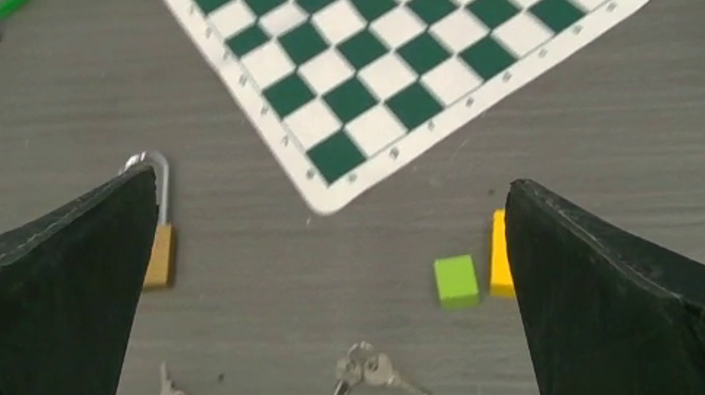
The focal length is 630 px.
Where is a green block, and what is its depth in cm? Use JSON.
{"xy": [454, 268], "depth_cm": 40.0}
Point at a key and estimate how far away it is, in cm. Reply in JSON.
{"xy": [348, 370], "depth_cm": 40.0}
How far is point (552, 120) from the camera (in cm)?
47.3
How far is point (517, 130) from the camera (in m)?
0.474
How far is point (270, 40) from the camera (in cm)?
56.1
